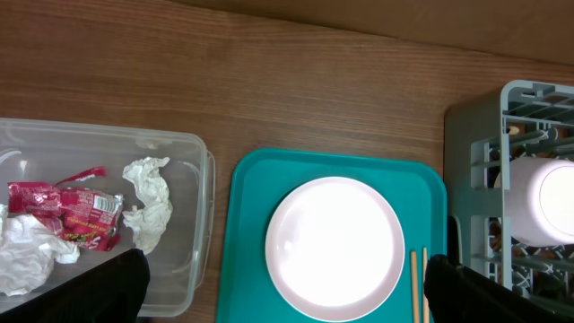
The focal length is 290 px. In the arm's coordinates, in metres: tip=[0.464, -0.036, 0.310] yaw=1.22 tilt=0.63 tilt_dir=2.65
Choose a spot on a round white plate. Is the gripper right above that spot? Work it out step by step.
Round white plate: at (334, 241)
Spot straight below the gripper: (263, 224)
Offset right in the picture ≈ 0.096 m
Offset up in the picture ≈ -0.023 m
Picture right, in the arm's axes = (cos(yaw), sin(yaw)) = (cos(1.22), sin(1.22)) = (0.344, 0.939)
Picture up, in the arm's axes = (-sin(yaw), cos(yaw)) = (-0.939, 0.344)
Move = offset right × picture right + offset up × picture up = 0.096 × (0.344, 0.939) + (-0.023) × (-0.939, 0.344) = (0.055, 0.082) m
Target = tip + move = (0.464, -0.036) + (0.055, 0.082) = (0.519, 0.046) m
Distance to move = √(0.055² + 0.082²) = 0.099 m
Lined up (within 0.02 m)? 0.099 ≥ 0.02, so no
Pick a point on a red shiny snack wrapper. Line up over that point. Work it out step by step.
Red shiny snack wrapper: at (76, 211)
Spot straight below the gripper: (263, 224)
Offset right in the picture ≈ -0.238 m
Offset up in the picture ≈ 0.015 m
Picture right, in the arm's axes = (cos(yaw), sin(yaw)) = (cos(1.22), sin(1.22)) = (0.344, 0.939)
Picture up, in the arm's axes = (-sin(yaw), cos(yaw)) = (-0.939, 0.344)
Move = offset right × picture right + offset up × picture up = -0.238 × (0.344, 0.939) + 0.015 × (-0.939, 0.344) = (-0.096, -0.218) m
Target = tip + move = (0.464, -0.036) + (-0.096, -0.218) = (0.368, -0.254) m
Distance to move = √((-0.096)² + (-0.218)²) = 0.238 m
Lined up already (within 0.02 m)? 0.238 ≥ 0.02, so no
